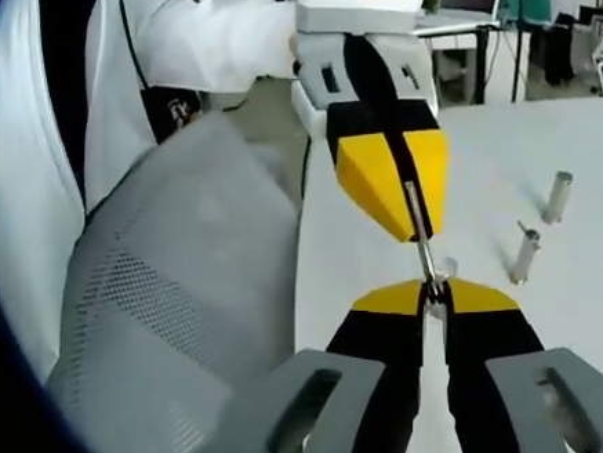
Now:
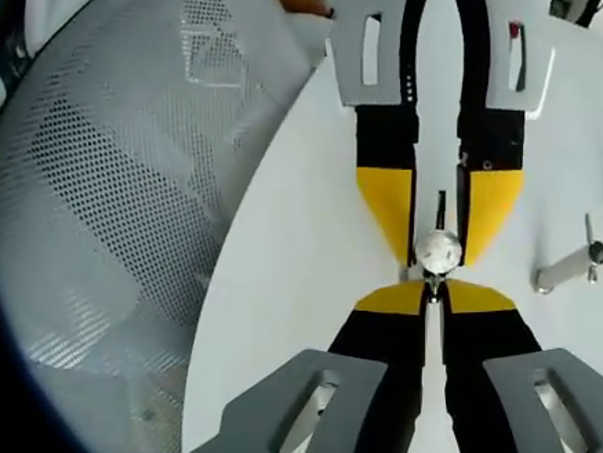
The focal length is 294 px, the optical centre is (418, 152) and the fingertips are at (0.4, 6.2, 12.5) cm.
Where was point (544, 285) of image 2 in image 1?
[520, 277]
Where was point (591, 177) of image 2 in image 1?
[519, 203]
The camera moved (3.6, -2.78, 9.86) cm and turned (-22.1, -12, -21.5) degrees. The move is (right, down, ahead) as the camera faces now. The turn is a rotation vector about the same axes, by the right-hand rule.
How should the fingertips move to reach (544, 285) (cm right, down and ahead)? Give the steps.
In image 1: (520, 277)
Lens distortion: large, but it mostly cancels out here
Corrected for the turn = (520, 277) rotated by (22.1, 12, 21.5) degrees = (546, 202)
Parallax in y = 202 - 285 = -83 px
Pixels from centre = 202 - 152 = 50 px
Depth = (focal length * move down - pixels from centre * move ahead) / parallax = (294 * (-2.78) - 50 * 9.86) / (-83) = (-817.32 - 493) / (-83) = -1310.32 / (-83) = 15.8 cm
Right of the camera ≈ 7.9 cm
Down from the camera ≈ 8.3 cm
From the fingertips = (right, down, depth) - fingertips = (7.9, 8.3, 15.8) - (0.4, 6.2, 12.5) = (7.5, 2.1, 3.3) cm
If I closed now, would that point be between the fingertips? no
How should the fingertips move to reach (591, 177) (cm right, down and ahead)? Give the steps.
In image 1: (519, 203)
Lens distortion: too large to triangulate
Depth by eye ≈ 22.8 cm
Right of the camera ≈ 15.4 cm
Down from the camera ≈ 2.2 cm
From the fingertips = (right, down, depth) - fingertips = (15.4, 2.2, 22.8) - (0.4, 6.2, 12.5) = (15.0, -4.0, 10.3) cm
If I closed now, would that point be between the fingertips? no
